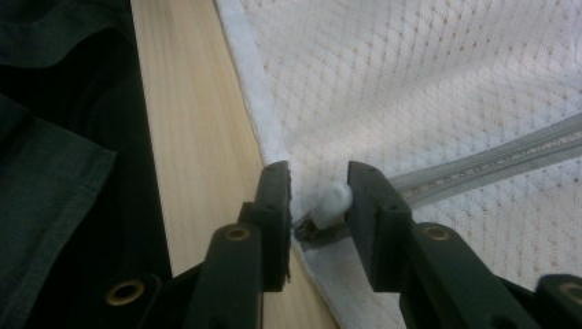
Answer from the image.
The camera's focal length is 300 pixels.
Estimate depth: the point at <404, 52>.
around 0.135 meters
How much distance separates the camera from the point at <545, 50>?
around 0.138 meters
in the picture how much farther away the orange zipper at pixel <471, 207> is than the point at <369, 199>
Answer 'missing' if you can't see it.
missing
Give a pixel on a grey zipper, and its distance along the optical axis in m. Answer 'missing' if you can't see it.
<494, 161>, 0.123 meters
